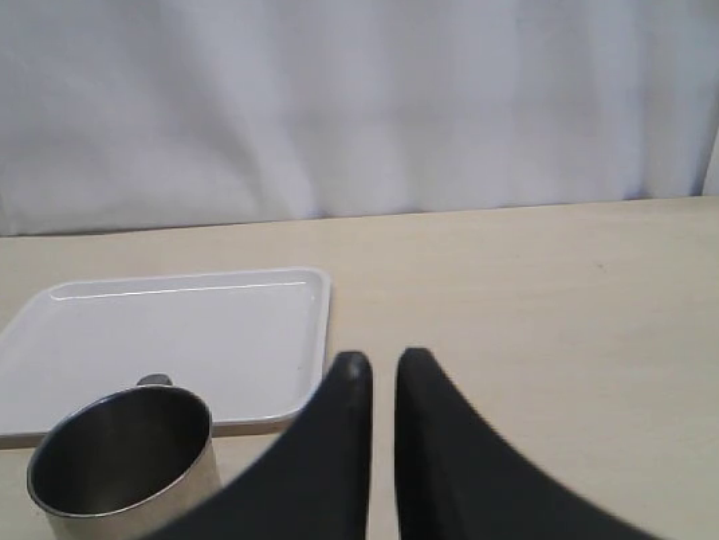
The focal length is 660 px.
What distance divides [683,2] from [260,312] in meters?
0.48

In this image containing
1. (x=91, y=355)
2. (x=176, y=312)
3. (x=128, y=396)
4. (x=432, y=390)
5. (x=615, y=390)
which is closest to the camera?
(x=432, y=390)

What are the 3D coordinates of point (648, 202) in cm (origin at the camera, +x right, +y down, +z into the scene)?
(31.5, -7.4, 72.2)

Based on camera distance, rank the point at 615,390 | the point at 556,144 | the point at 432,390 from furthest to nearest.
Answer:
the point at 556,144
the point at 615,390
the point at 432,390

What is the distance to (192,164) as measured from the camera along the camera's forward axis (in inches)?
27.81

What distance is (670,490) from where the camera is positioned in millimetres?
378

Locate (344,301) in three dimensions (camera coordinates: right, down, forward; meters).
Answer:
(-0.014, 0.028, 0.582)

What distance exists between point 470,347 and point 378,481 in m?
0.15

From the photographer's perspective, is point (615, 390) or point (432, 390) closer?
point (432, 390)

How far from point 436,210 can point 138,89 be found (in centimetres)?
33.6

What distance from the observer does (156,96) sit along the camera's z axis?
0.67m

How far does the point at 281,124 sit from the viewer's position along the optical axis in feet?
2.23

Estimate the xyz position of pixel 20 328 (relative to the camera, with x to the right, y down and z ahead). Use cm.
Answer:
(-29.1, 5.0, 57.5)

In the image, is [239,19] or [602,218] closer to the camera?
[239,19]

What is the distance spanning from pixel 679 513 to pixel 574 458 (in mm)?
61

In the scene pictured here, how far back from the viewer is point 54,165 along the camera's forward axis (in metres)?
0.71

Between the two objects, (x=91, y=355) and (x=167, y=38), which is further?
(x=167, y=38)

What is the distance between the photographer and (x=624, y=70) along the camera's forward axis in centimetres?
64.5

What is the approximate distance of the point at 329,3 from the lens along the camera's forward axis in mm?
614

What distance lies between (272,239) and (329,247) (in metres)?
0.07

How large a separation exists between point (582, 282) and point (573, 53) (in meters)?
0.23

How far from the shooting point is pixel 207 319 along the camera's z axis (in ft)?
1.87

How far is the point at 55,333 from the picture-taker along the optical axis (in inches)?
22.34
